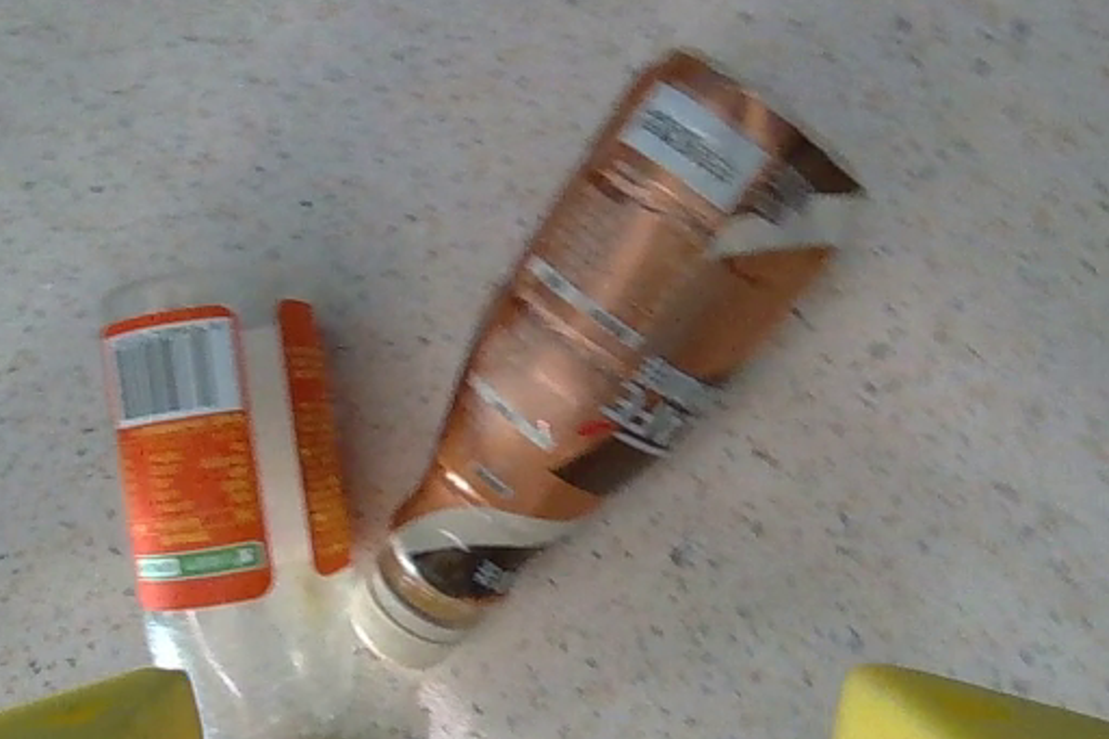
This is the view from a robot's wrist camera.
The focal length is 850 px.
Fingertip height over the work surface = 5.6 inches
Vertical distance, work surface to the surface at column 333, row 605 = 1.2 inches
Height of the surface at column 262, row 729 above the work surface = 1.3 inches
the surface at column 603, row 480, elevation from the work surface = 1.4 inches
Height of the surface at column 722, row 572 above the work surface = 0.0 inches
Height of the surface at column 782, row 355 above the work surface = 0.0 inches
